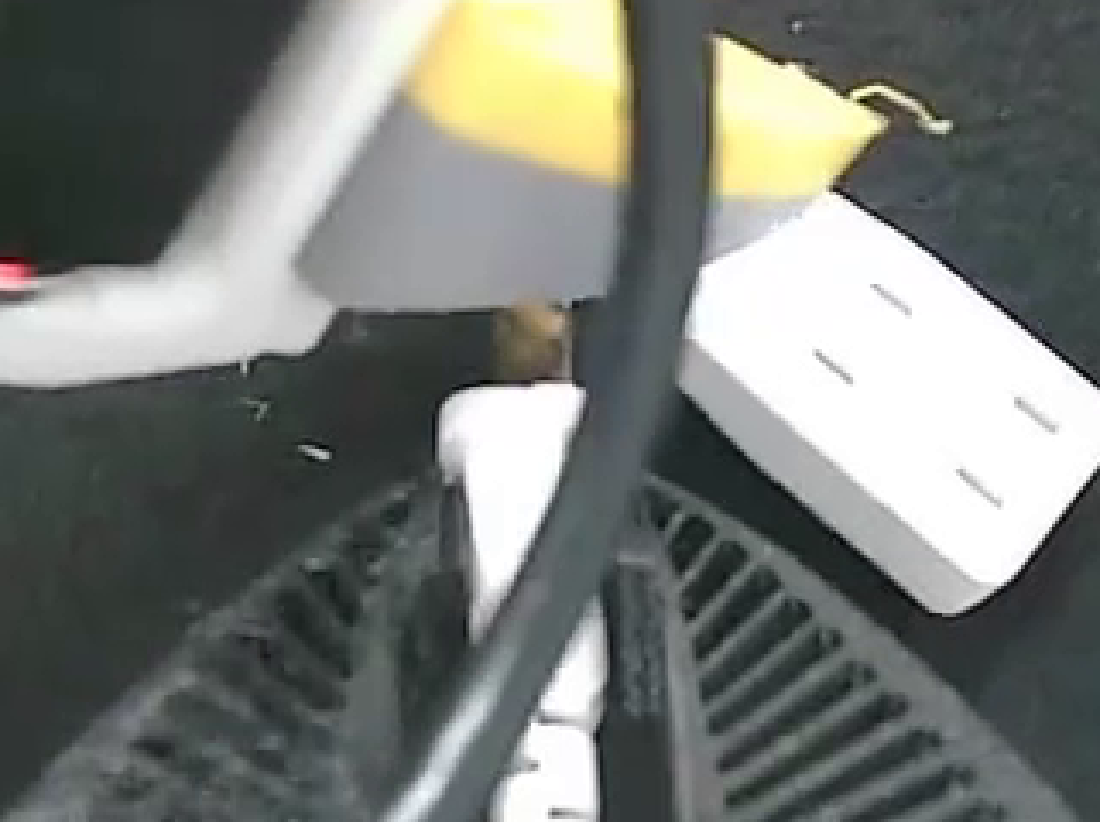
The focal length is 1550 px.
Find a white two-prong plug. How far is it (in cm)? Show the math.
Location: (848, 357)
Edge pixels: (798, 499), (969, 289)
Apparent size = √((969 - 798)² + (499 - 289)²) = 271 px
True size ≈ 3.2 cm
Depth = focal length × true size / apparent size = 1550 × 3.2 / 271 = 18.3 cm
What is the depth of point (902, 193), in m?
0.213
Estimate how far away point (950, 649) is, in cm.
18.8
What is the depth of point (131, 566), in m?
0.183
